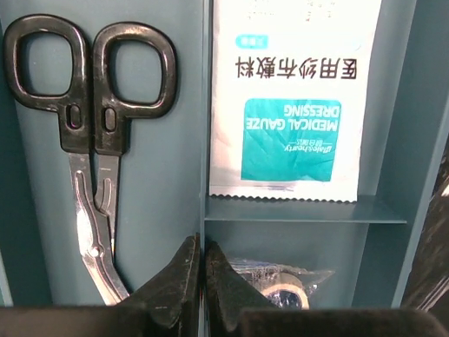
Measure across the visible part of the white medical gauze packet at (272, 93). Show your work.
Physical span ~ 5.7 cm
Edge pixels: (212, 92), (366, 96)
Span in pixels = sqrt((366 - 212)**2 + (96 - 92)**2) = 154 px
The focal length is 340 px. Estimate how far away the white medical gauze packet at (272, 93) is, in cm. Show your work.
Depth = focal length * physical span / span in pixels = 340 * 5.7 / 154 = 12.6 cm
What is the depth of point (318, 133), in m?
0.128
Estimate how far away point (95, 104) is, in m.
0.131
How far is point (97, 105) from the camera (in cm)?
13.1
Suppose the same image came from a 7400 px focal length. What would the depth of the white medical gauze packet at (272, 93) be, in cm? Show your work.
Depth = focal length * physical span / span in pixels = 7400 * 5.7 / 154 = 273.9 cm
